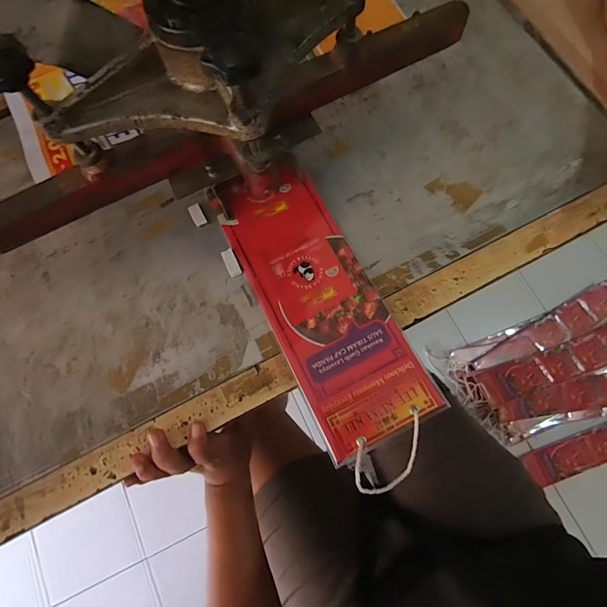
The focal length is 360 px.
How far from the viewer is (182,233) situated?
1.251ft

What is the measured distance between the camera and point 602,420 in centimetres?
115.7

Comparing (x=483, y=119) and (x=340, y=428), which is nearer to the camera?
(x=340, y=428)

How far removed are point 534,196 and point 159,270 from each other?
396 mm

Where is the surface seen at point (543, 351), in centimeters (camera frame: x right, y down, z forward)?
(78.7, 15.8, 118.1)

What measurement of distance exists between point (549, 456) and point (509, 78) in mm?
1173

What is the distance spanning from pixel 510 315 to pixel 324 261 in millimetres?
1146

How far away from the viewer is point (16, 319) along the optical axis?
369 mm

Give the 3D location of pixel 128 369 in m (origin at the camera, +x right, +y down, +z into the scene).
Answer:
(-0.168, 0.063, 0.350)

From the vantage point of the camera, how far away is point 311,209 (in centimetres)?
38.2

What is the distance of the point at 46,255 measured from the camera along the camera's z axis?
38.7 centimetres

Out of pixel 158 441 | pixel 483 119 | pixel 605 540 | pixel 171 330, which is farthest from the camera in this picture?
pixel 605 540

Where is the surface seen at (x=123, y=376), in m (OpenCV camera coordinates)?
(-0.172, 0.070, 0.348)

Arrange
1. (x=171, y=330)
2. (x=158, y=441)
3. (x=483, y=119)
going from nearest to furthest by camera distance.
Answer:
1. (x=158, y=441)
2. (x=171, y=330)
3. (x=483, y=119)

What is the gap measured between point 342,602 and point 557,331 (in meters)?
1.121

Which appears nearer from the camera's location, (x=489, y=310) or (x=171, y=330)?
(x=171, y=330)

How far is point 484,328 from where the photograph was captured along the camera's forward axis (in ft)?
4.086

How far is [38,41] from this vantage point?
10.96 inches

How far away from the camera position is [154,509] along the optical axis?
122.2 cm

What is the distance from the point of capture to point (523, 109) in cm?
39.9

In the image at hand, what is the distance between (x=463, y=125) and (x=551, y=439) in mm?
1149

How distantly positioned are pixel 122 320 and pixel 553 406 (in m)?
1.283

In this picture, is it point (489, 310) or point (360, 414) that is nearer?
point (360, 414)
